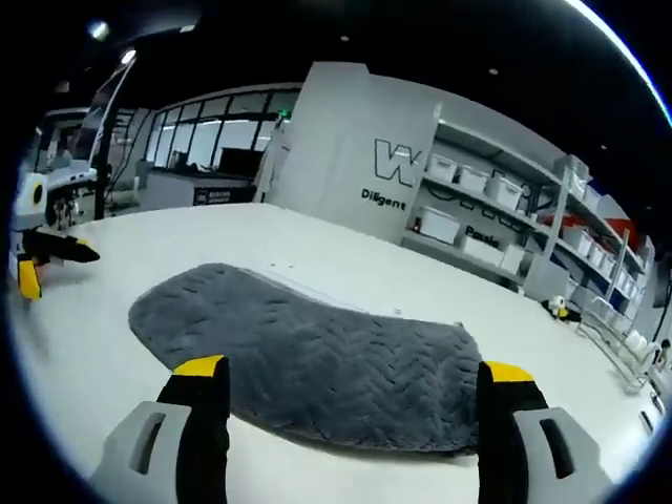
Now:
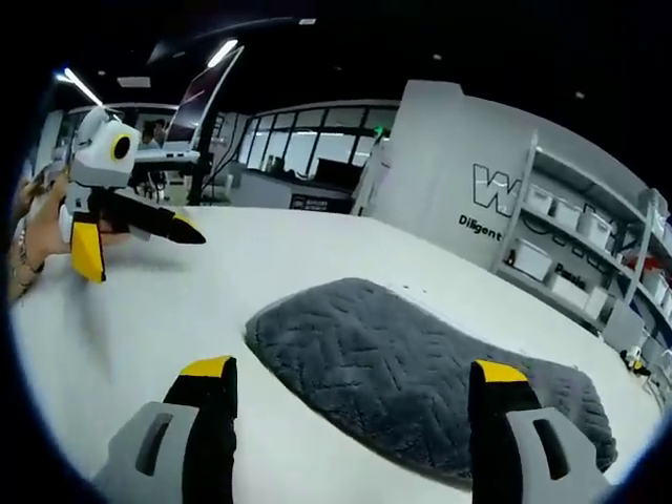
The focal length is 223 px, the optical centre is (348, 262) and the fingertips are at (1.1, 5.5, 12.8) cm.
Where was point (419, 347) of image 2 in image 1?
[253, 316]
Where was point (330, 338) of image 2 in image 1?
[181, 315]
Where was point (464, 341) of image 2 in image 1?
[308, 307]
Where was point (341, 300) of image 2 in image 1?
[192, 283]
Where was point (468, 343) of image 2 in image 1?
[313, 309]
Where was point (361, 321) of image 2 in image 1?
[204, 299]
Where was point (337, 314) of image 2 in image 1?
[186, 294]
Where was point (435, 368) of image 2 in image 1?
[266, 333]
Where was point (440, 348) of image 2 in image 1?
[277, 314]
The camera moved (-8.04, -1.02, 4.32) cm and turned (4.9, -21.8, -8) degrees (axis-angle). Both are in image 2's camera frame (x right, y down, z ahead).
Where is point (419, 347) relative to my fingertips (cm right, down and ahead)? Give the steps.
Same point in image 1: (253, 316)
Lens distortion: too large to triangulate
Estimated depth ≈ 17.6 cm
Right of the camera ≈ 6.1 cm
Down from the camera ≈ 7.3 cm
From the fingertips = (right, down, depth) - fingertips = (6.1, 7.3, 17.6) - (1.1, 5.5, 12.8) = (5.0, 1.8, 4.8) cm
If I closed now, would that point be between the fingertips? no
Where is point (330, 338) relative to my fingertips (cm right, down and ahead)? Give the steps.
Same point in image 1: (181, 315)
Lens distortion: too large to triangulate
Estimated depth ≈ 15.8 cm
Right of the camera ≈ -1.4 cm
Down from the camera ≈ 5.7 cm
From the fingertips = (right, down, depth) - fingertips = (-1.4, 5.7, 15.8) - (1.1, 5.5, 12.8) = (-2.5, 0.2, 3.0) cm
If I closed now, would that point be between the fingertips? no
